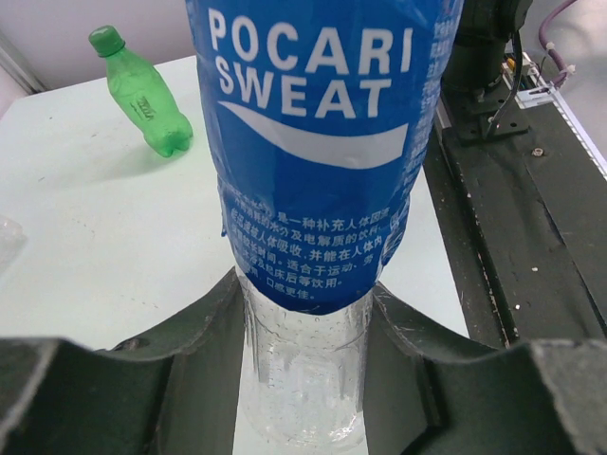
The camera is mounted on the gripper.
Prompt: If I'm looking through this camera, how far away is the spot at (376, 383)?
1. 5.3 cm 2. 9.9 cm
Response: 2

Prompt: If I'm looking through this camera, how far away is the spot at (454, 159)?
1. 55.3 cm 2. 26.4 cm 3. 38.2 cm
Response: 3

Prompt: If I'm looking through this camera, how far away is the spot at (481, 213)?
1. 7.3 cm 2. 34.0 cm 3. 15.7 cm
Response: 2

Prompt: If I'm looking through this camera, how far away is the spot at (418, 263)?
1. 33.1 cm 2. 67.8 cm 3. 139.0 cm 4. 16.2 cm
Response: 1

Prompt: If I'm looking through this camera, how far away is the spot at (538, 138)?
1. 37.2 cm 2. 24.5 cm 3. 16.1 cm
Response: 1

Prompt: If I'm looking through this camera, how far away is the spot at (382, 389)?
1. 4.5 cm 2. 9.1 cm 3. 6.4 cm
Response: 2

